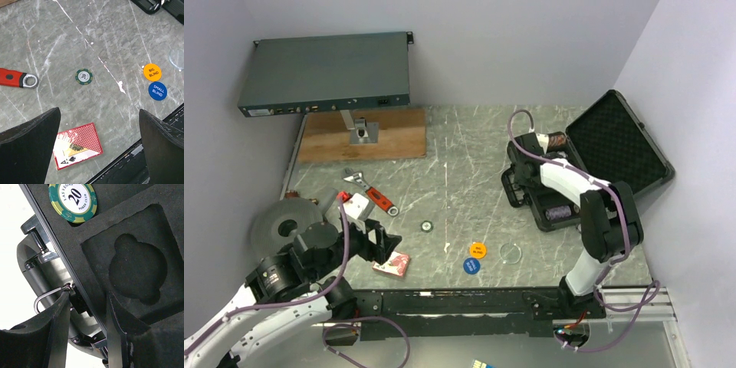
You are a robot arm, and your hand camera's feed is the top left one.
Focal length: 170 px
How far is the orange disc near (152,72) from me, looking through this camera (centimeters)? 41.1 cm
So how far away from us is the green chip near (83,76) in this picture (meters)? 0.388 m
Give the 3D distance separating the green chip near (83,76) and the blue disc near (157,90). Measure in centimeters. 18.4 cm
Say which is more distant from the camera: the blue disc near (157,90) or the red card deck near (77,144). the blue disc
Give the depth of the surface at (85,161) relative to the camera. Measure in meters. 0.335 m
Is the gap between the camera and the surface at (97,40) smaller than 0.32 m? nope
